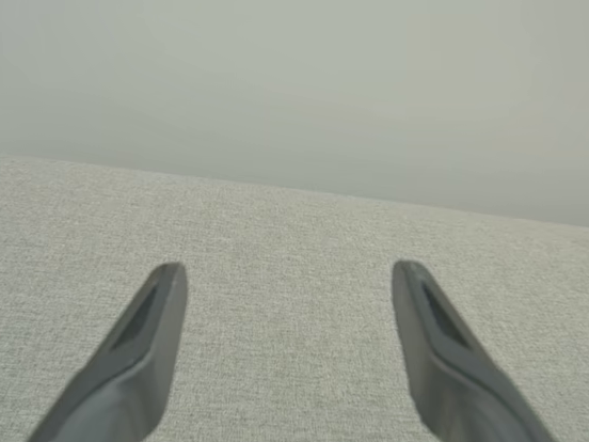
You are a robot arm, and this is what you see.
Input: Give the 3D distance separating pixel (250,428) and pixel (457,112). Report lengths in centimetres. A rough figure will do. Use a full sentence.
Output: The estimated distance from pixel (457,112) to pixel (250,428) is 55 centimetres.
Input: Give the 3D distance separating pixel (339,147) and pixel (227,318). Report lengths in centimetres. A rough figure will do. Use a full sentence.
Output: The estimated distance from pixel (227,318) to pixel (339,147) is 45 centimetres.
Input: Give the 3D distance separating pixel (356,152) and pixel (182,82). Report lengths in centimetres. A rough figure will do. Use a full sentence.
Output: The estimated distance from pixel (182,82) to pixel (356,152) is 24 centimetres.
